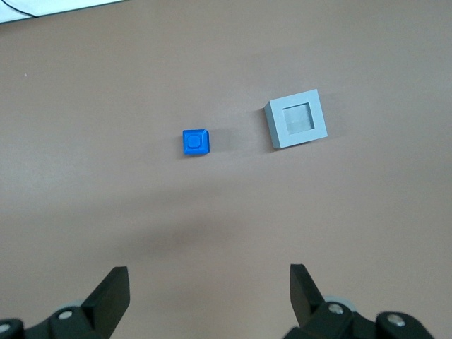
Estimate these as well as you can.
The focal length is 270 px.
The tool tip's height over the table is 43.2 centimeters.
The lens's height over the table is 58.4 centimeters.
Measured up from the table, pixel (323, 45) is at 0.0 centimeters.
